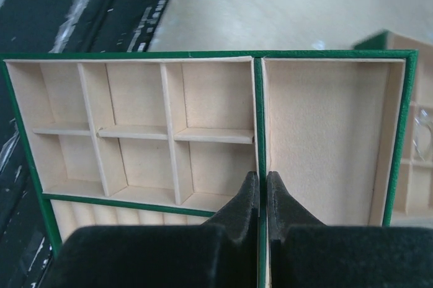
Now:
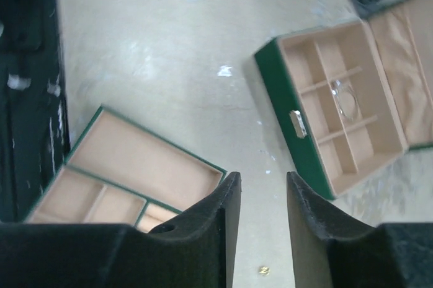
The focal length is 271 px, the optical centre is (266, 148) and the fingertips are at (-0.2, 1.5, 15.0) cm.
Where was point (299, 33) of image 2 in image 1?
[415, 37]
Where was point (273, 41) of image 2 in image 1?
[383, 34]
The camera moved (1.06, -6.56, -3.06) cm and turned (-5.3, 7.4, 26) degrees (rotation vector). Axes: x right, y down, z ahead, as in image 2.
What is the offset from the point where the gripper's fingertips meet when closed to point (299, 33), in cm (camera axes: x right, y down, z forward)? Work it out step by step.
Same point in image 1: (415, 37)
Lens distortion: small
Without the rotation = (415, 37) rotated by (5.3, -7.4, -26) degrees = (312, -34)
Disparity in y = -34 - 33 = -67 px
Pixels from centre = -34 - 148 = -182 px
Depth = (focal length * move down - pixels from centre * move ahead) / disparity = (271 * (-6.56) - (-182) * (-3.06)) / (-67) = (-1777.76 - 556.92) / (-67) = -2334.68 / (-67) = 34.8 cm
Right of the camera ~ 4.4 cm
Down from the camera ~ -15.1 cm
Offset = (right, down, depth) - fingertips = (4.4, -15.1, 34.8) - (-0.2, 1.5, 15.0) = (4.6, -16.6, 19.8) cm
Between the fingers? no
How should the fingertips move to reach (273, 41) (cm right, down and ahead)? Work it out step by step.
Same point in image 1: (383, 34)
Lens distortion: small
Without the rotation = (383, 34) rotated by (5.3, -7.4, -26) degrees = (282, -25)
Disparity in y = -25 - 41 = -66 px
Pixels from centre = -25 - 148 = -173 px
Depth = (focal length * move down - pixels from centre * move ahead) / disparity = (271 * (-6.56) - (-173) * (-3.06)) / (-66) = (-1777.76 - 529.38) / (-66) = -2307.14 / (-66) = 35.0 cm
Right of the camera ~ 1.0 cm
Down from the camera ~ -14.0 cm
Offset = (right, down, depth) - fingertips = (1.0, -14.0, 35.0) - (-0.2, 1.5, 15.0) = (1.2, -15.5, 20.0) cm
Between the fingers? no
